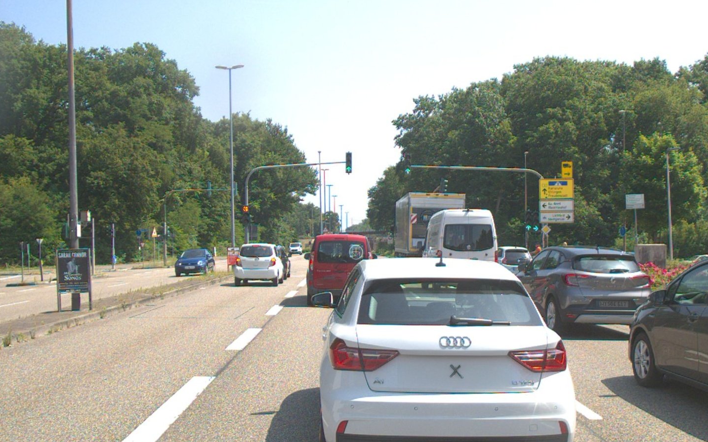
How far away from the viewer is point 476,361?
4856mm

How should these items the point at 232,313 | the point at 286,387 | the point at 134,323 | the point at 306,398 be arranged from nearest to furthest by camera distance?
the point at 306,398 → the point at 286,387 → the point at 134,323 → the point at 232,313

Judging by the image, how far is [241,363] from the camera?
33.7 ft

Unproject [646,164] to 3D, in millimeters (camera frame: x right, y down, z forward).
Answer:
(17090, -3129, 46304)

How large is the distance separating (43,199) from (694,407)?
73.4 metres

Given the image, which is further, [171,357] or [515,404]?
[171,357]

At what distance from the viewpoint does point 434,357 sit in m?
4.86

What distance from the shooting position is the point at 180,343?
12393 millimetres

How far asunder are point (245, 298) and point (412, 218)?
1482 centimetres

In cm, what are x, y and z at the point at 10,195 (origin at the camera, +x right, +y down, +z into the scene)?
(-3098, -216, 7269)

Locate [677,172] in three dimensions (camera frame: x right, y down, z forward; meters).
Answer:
(18.66, -2.69, 45.80)

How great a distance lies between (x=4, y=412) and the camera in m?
7.16

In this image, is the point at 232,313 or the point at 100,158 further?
the point at 100,158

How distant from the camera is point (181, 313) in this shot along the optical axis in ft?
58.6

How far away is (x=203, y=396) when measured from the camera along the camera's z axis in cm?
804

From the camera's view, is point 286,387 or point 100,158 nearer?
point 286,387

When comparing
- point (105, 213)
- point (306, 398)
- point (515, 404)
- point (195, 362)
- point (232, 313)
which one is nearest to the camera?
point (515, 404)

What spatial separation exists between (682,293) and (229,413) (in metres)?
4.70

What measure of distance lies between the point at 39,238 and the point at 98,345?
67873mm

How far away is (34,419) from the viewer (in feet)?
22.8

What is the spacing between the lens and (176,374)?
9.37 metres

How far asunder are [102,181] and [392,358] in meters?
77.9

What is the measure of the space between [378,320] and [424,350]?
0.35 meters
